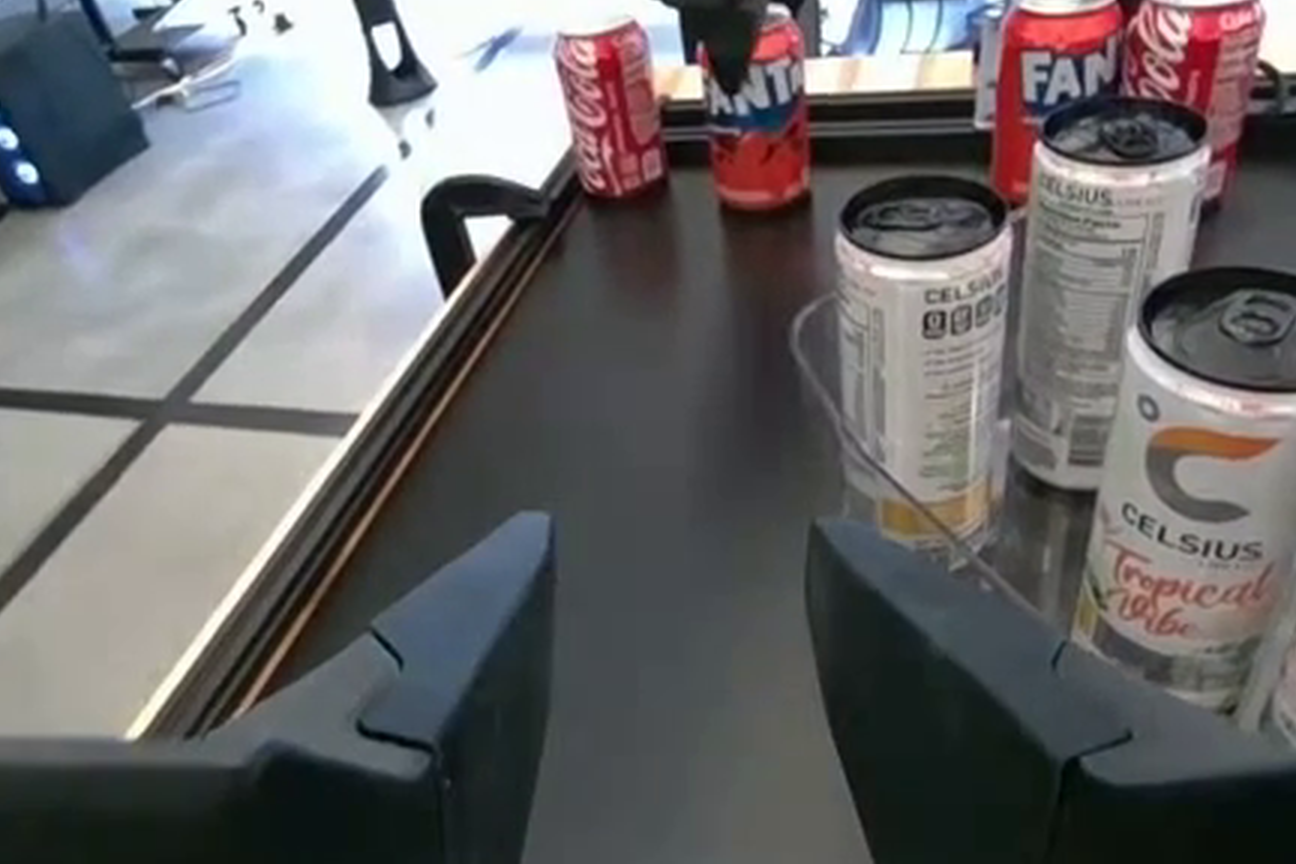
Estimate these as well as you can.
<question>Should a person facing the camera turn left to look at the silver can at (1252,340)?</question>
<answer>yes</answer>
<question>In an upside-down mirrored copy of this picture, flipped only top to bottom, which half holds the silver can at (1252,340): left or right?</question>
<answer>right</answer>
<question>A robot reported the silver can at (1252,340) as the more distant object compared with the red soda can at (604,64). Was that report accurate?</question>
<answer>no</answer>
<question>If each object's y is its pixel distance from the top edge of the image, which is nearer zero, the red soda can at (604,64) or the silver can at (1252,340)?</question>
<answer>the red soda can</answer>
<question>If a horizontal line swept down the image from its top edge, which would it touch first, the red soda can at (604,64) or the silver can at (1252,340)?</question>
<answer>the red soda can</answer>
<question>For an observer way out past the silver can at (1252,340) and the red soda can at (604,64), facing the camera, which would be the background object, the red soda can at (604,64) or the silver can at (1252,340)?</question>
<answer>the silver can</answer>
